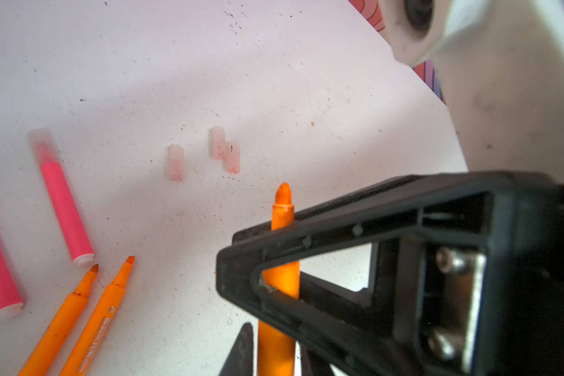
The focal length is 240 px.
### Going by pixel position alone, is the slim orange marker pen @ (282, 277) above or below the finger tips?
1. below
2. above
2. above

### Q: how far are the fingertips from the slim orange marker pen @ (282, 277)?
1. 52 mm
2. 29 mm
2. 29 mm

